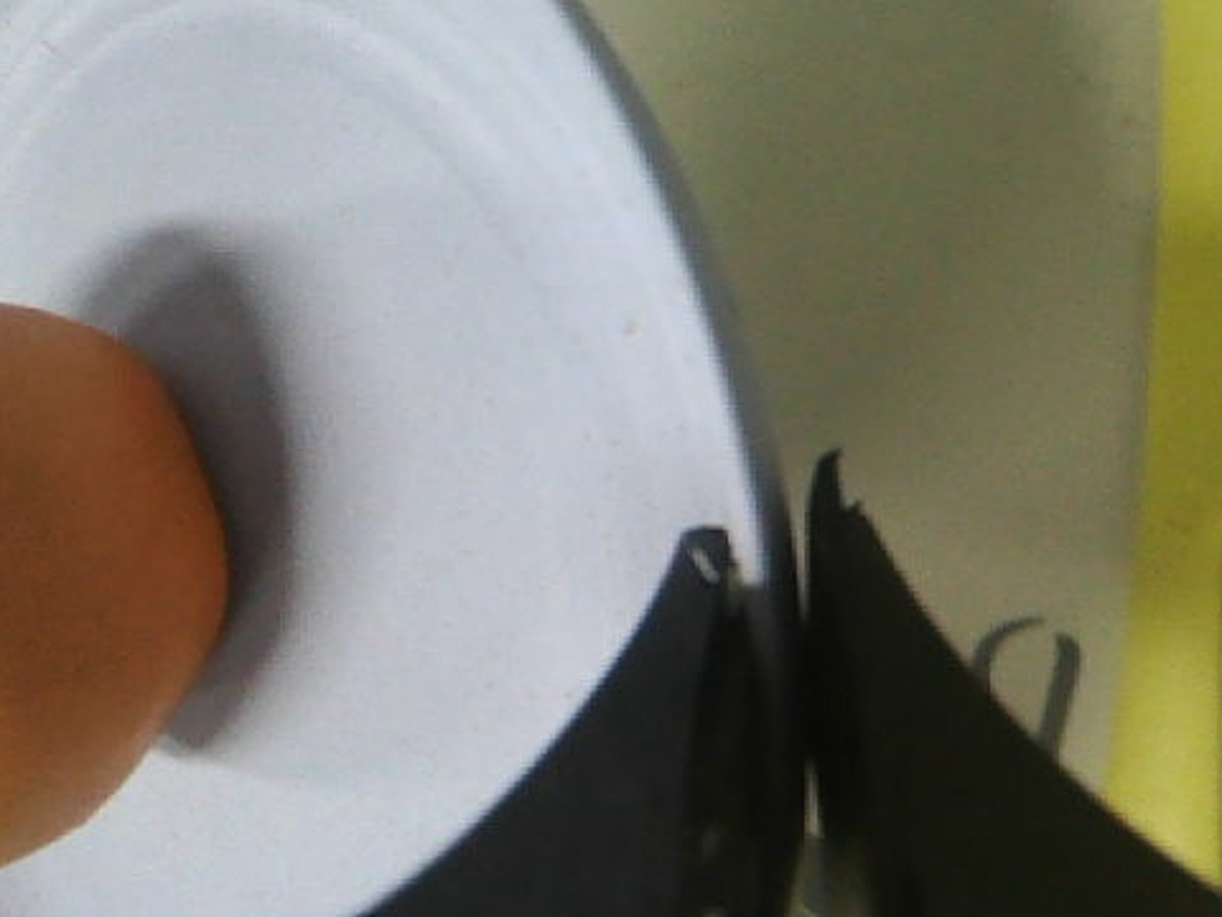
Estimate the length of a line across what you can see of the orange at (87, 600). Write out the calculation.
Real size ≈ 6.2 cm
Edge pixels: (87, 327), (87, 816)
Apparent size = 816 - 327 = 489 px
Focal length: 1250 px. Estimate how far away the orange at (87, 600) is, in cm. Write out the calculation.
Depth = focal length × real size / apparent size = 1250 × 6.2 / 489 = 15.8 cm
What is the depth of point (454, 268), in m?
0.155
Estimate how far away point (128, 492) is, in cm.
16.1
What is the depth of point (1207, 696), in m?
0.169
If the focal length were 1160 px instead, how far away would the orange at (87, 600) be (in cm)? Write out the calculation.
Depth = focal length × real size / apparent size = 1160 × 6.2 / 489 = 14.7 cm
